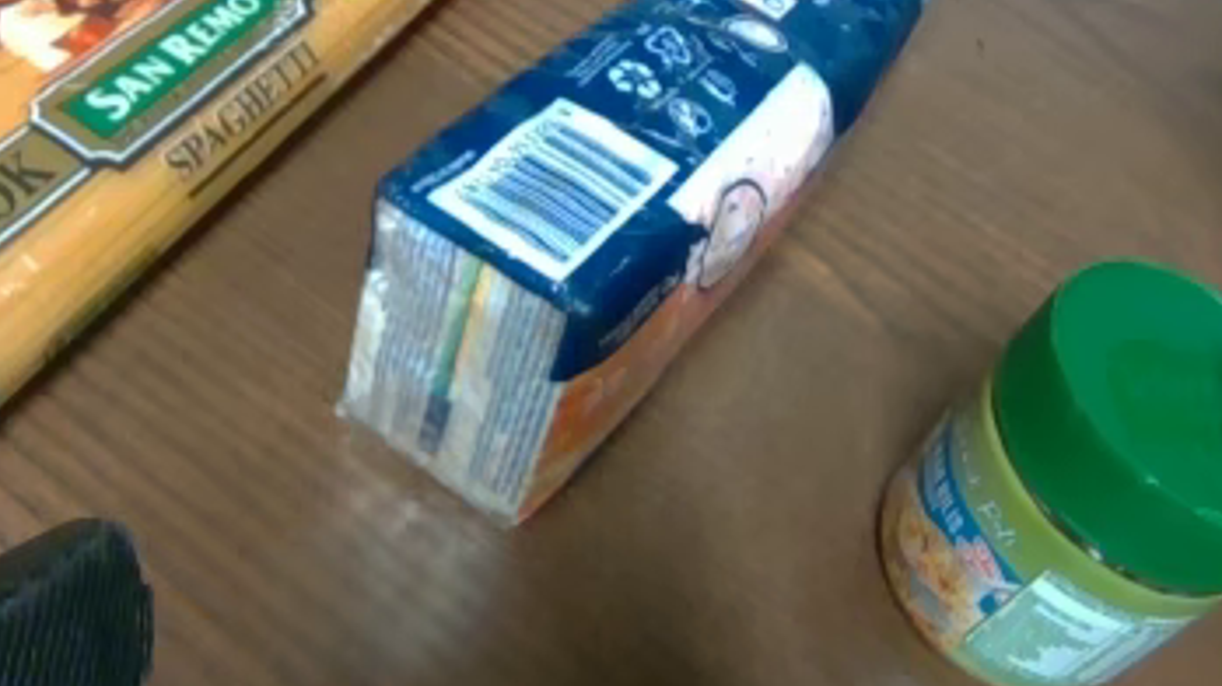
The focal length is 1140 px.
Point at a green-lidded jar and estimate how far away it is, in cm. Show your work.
Position in the image: (1101, 495)
Opposite edges: (992, 379), (1214, 601)
Apparent size = sqrt((1214 - 992)**2 + (601 - 379)**2) = 314 px
Real size ~ 6.0 cm
Depth = focal length * real size / apparent size = 1140 * 6.0 / 314 = 21.8 cm
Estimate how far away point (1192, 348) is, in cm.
23.7
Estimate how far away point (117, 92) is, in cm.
25.8
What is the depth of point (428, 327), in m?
0.223
